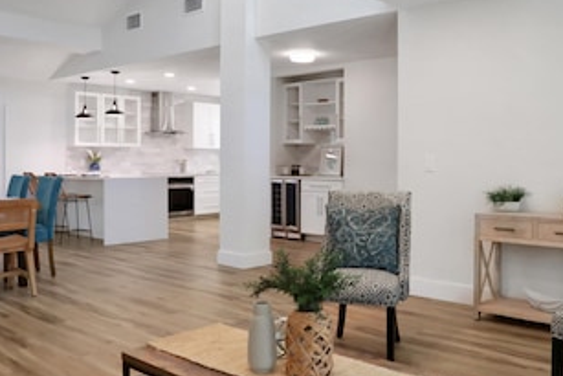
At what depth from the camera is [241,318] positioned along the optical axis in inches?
180

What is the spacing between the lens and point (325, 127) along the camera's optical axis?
28.8 ft

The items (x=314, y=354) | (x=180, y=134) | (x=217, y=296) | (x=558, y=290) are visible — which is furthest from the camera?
(x=180, y=134)

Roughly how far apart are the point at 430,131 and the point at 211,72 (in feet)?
16.8

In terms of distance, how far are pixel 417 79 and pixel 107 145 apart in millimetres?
7723

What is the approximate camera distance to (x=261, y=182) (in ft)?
21.6

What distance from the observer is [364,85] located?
26.9ft

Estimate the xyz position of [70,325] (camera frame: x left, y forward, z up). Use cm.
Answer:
(149, 453, -98)

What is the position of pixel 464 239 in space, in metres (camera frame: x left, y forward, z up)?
(-1.52, 4.79, -0.42)

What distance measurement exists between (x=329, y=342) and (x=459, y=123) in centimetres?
316

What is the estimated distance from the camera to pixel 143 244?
8.43m

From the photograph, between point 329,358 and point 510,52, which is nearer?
point 329,358

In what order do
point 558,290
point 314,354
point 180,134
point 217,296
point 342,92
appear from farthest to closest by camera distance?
point 180,134 → point 342,92 → point 217,296 → point 558,290 → point 314,354

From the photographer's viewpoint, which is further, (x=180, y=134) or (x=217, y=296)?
(x=180, y=134)

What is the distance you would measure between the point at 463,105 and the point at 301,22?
2055 mm

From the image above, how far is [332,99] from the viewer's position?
8.74 meters

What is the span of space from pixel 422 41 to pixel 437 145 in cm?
92

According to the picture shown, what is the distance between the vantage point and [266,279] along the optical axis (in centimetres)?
219

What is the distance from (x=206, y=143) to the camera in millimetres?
12564

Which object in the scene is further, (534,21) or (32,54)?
(32,54)

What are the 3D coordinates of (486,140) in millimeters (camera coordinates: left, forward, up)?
(-1654, 4606, 384)

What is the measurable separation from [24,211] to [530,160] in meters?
4.31

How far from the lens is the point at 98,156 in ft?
36.9
